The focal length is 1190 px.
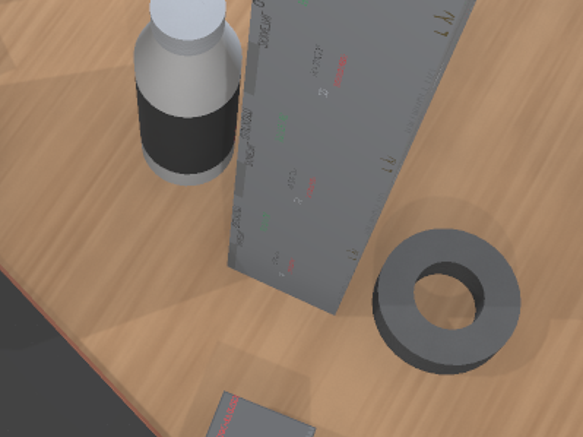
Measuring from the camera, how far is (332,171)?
0.418 m

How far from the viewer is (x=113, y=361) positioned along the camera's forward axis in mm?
545

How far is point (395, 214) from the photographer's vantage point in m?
0.581

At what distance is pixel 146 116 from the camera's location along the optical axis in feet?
1.714

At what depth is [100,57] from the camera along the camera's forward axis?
1.964ft

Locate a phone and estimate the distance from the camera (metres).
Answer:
[15, 402], 0.526 metres

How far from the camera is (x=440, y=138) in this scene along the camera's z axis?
0.597 m

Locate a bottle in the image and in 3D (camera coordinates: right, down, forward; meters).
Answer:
(187, 82), at (-0.042, -0.056, 0.484)

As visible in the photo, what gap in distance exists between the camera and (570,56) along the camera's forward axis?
2.032ft
